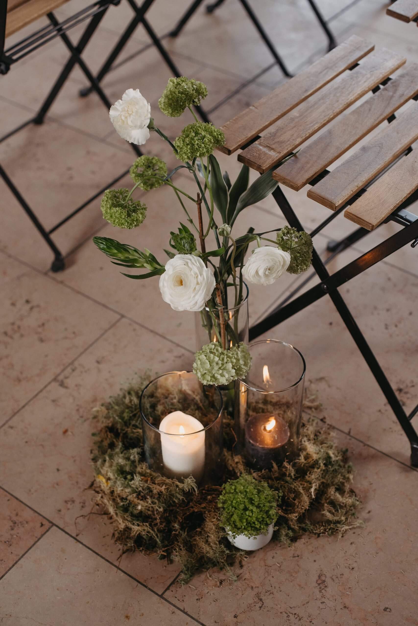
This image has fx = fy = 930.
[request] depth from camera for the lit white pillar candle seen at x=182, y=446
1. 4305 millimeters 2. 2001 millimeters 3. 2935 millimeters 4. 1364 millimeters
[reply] 4.
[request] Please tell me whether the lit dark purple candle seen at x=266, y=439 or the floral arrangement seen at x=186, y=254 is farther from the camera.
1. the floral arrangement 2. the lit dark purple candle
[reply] 2.
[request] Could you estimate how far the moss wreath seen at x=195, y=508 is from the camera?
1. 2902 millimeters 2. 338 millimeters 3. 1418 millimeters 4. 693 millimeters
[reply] 3.
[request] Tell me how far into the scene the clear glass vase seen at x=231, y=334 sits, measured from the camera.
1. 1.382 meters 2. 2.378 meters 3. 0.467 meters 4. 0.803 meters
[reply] 1.
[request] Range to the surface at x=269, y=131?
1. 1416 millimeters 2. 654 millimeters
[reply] 1.
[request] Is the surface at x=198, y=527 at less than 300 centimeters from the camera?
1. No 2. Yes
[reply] 2.
